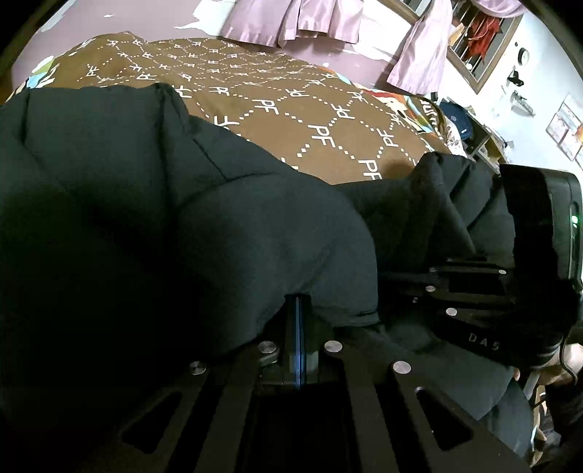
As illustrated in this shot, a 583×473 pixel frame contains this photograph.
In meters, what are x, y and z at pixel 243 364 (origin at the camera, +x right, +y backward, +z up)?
(-0.017, -0.067, -0.041)

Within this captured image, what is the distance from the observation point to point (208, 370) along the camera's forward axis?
65 mm

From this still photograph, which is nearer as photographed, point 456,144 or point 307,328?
point 307,328

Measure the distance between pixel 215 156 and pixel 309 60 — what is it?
920 mm

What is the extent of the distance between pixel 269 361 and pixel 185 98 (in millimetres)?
236

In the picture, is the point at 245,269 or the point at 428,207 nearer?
the point at 245,269

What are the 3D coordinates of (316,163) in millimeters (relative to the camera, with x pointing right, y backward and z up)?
(22, -202, 77)

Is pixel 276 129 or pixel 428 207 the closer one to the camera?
pixel 428 207

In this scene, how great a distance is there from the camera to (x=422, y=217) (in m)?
0.174

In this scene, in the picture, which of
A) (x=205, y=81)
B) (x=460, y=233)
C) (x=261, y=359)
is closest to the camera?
(x=261, y=359)

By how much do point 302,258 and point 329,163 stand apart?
0.143m

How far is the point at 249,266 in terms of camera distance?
8.2 centimetres

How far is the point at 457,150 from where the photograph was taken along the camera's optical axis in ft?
2.665

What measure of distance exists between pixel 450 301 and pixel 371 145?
208 millimetres

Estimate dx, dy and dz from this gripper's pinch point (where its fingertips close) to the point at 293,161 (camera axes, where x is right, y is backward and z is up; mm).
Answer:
(0, -61, 110)

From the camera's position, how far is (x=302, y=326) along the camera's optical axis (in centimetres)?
8.7

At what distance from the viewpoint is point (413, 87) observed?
2.563 ft

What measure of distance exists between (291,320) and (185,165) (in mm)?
80

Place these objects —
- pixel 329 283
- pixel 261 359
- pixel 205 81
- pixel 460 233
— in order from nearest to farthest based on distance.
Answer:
1. pixel 261 359
2. pixel 329 283
3. pixel 460 233
4. pixel 205 81

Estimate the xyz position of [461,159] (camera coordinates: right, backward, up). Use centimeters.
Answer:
(21.2, -20.6, 10.7)

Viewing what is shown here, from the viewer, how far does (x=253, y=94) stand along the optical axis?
0.229 metres

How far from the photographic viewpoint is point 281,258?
0.093m

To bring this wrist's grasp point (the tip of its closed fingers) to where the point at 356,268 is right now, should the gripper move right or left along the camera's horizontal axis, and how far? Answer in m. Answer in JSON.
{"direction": "right", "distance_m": 0.034}

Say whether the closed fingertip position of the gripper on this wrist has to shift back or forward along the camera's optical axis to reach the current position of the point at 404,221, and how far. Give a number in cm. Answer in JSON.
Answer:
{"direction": "forward", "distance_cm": 4.5}

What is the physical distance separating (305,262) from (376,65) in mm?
1131

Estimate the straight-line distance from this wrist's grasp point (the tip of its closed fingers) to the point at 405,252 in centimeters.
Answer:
10.9

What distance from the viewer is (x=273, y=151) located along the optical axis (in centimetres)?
18.8
